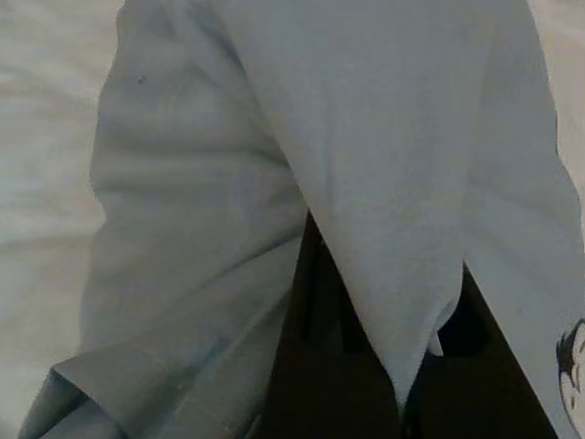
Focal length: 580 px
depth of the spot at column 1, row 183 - 464 millimeters
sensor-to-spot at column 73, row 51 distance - 580 millimeters
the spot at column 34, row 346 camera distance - 387 millimeters
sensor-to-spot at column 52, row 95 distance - 536 millimeters
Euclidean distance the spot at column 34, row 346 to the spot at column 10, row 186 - 142 millimeters
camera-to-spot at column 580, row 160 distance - 633 millimeters
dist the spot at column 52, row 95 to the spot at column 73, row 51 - 69 millimeters
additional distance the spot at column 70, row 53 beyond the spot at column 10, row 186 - 112 millimeters
